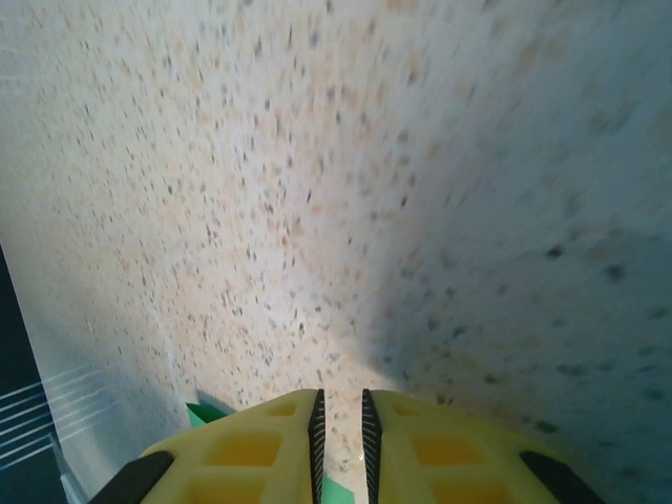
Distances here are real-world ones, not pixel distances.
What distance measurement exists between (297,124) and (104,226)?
164 millimetres

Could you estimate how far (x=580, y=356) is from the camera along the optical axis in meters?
0.066

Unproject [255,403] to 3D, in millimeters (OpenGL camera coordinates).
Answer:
(-29, -53, -147)

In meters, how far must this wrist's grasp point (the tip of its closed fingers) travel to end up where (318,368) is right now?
0.023

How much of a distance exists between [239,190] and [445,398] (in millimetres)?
79

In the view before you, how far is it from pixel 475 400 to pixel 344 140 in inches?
2.36

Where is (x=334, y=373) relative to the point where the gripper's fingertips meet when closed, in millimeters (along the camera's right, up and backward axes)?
(-2, 3, -18)

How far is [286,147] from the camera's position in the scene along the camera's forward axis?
0.102 metres

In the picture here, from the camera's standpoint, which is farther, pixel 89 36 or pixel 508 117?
pixel 89 36

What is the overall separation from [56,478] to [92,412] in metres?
0.450

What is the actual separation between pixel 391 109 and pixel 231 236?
0.071 metres

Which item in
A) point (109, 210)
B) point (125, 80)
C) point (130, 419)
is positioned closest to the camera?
point (125, 80)

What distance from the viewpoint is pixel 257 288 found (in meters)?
0.127

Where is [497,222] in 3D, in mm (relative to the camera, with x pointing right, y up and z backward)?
(27, 6, -70)

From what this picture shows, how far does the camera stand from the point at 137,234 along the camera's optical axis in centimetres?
18.5

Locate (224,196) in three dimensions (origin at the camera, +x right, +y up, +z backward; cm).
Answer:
(-3.5, 1.8, -12.7)

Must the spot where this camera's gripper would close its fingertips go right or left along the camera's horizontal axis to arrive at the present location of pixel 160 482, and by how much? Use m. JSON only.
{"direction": "left", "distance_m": 0.025}

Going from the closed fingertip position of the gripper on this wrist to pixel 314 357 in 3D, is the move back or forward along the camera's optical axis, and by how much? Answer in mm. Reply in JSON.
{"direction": "forward", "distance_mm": 22}

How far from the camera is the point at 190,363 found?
0.179m

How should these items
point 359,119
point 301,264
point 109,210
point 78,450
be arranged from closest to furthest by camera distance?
1. point 359,119
2. point 301,264
3. point 109,210
4. point 78,450

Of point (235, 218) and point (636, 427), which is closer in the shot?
point (636, 427)

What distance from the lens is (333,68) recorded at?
85mm

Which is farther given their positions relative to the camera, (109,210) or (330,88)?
(109,210)

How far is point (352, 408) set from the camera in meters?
0.109

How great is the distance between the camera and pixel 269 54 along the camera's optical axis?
9.7 centimetres

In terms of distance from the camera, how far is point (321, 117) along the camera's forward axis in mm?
91

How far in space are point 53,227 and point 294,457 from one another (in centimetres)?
31.5
